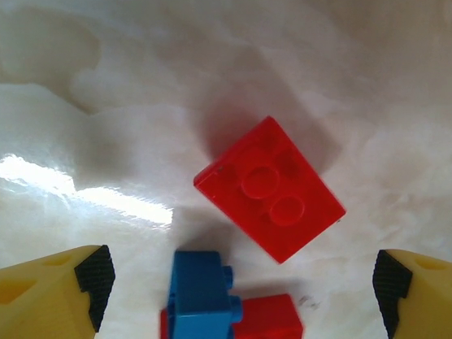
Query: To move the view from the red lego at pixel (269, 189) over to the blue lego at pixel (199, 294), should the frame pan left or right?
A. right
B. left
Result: B
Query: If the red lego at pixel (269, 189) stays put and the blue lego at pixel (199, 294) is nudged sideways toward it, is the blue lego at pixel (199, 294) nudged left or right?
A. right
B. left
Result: A
